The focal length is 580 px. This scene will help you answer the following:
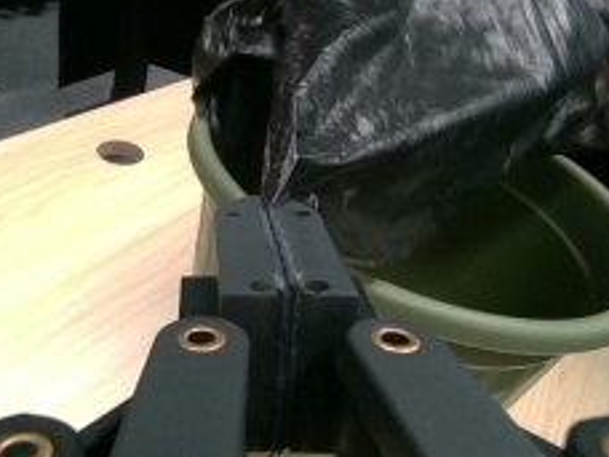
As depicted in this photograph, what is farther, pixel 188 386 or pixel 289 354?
pixel 289 354

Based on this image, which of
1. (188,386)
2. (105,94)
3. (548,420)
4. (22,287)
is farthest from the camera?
(105,94)

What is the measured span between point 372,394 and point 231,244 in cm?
3.8

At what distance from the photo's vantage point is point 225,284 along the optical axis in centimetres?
8.3

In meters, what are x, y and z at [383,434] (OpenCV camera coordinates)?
(0.008, 0.022, 0.065)

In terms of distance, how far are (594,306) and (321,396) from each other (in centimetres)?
24.2

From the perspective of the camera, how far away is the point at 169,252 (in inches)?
19.25

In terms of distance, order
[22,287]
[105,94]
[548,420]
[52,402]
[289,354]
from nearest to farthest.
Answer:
[289,354], [52,402], [22,287], [548,420], [105,94]

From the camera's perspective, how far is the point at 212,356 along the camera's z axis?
0.222 feet

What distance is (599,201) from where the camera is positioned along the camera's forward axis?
32.5 centimetres

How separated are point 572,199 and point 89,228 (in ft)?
1.180

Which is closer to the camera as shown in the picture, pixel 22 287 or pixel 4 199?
pixel 22 287

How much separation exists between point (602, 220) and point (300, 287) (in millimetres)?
279

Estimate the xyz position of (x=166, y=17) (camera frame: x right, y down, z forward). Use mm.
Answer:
(-454, -697, 1844)

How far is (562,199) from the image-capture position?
344 millimetres

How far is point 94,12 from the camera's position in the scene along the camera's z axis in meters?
1.647

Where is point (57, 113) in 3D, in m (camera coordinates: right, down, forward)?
(-0.869, -0.405, 1.923)

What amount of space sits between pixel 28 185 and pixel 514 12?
1.432ft

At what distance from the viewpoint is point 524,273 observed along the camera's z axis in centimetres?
35.2

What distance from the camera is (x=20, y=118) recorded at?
1.834m

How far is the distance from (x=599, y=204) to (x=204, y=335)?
300mm

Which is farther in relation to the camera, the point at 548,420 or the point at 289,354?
the point at 548,420

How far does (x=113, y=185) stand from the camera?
54.0 centimetres
